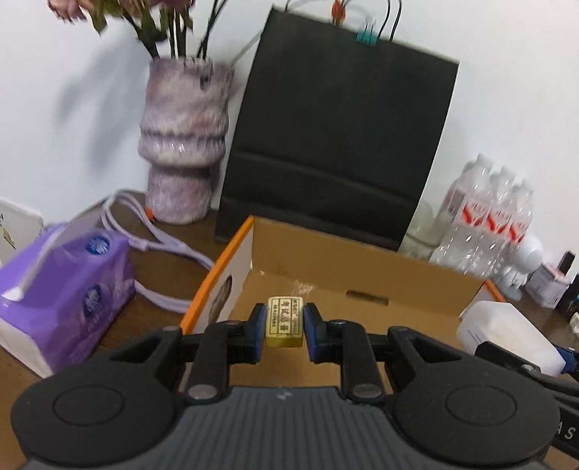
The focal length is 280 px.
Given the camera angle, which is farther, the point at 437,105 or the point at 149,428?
the point at 437,105

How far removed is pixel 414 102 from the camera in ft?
0.981

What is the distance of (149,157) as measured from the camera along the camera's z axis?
0.345 metres

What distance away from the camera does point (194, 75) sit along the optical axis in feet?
0.978

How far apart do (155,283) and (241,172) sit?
0.175m

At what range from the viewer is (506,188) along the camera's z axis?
0.401m

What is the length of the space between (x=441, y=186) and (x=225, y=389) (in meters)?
0.509

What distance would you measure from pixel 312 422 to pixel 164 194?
1.308ft

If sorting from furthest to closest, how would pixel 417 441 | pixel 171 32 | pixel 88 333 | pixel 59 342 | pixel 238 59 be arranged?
pixel 238 59 > pixel 171 32 > pixel 88 333 > pixel 59 342 > pixel 417 441

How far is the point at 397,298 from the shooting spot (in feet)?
1.138

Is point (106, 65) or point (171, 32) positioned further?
point (106, 65)

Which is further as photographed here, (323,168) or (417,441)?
(323,168)

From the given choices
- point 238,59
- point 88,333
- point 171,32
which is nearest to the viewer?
point 88,333

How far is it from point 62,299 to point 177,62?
0.975ft

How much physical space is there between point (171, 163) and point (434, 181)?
0.435m

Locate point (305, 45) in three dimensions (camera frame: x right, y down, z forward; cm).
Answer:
(2.0, -23.6, 29.2)

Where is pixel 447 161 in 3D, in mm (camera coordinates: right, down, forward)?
(284, -132, 434)

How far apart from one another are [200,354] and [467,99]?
0.532m

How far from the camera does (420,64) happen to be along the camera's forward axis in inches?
10.99

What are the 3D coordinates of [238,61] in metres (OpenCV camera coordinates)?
(-0.081, -0.278, 0.382)

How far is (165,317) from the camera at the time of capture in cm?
24.7

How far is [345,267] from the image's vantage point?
33.5 cm

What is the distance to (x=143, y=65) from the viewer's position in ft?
1.315
